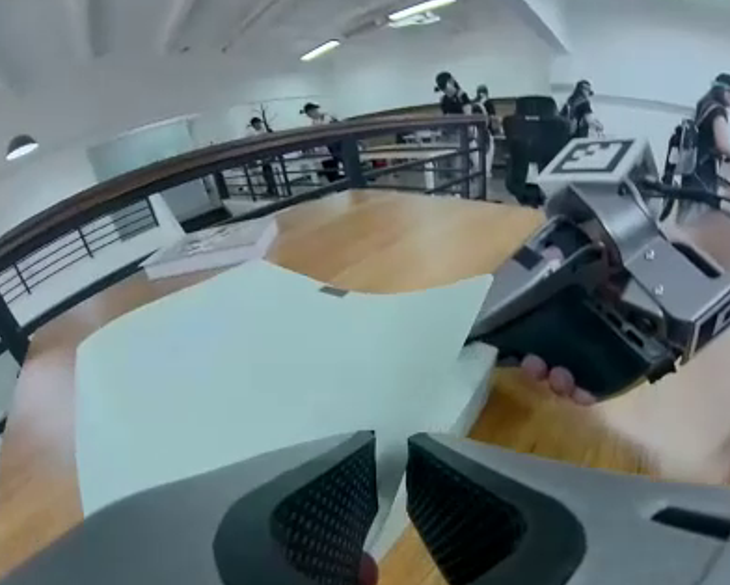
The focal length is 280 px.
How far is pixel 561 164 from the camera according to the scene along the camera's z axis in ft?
0.54

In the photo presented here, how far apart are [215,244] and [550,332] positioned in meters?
0.57

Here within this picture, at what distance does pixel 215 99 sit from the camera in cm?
539.5

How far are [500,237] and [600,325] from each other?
38.8cm

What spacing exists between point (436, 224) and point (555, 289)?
45.8cm

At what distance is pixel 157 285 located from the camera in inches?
19.82

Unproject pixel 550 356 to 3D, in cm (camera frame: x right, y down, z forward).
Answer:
(11.9, 4.2, 15.7)

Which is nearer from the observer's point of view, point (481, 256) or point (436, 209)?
point (481, 256)

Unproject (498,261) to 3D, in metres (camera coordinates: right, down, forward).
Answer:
(0.208, -0.049, 0.411)

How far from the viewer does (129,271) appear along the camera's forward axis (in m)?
0.67

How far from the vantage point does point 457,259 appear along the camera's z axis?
0.43 metres

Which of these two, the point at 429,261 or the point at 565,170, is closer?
the point at 565,170

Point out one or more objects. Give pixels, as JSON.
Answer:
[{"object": "folder", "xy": [269, 369]}]

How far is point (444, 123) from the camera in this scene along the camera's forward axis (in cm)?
142.4

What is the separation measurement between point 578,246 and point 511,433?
0.477 feet

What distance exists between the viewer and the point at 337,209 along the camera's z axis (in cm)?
78.4

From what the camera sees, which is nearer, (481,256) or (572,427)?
(572,427)

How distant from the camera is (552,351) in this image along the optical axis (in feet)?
0.51
